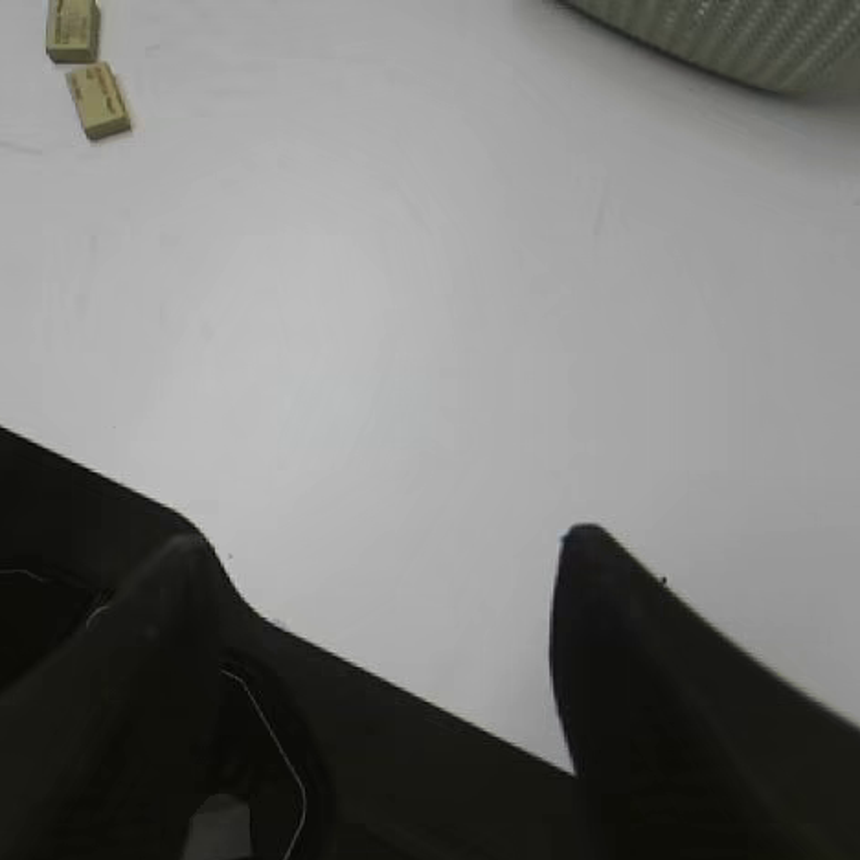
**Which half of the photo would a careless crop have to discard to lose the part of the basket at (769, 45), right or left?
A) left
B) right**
B)

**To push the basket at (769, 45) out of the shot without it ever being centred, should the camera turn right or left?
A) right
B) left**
B)

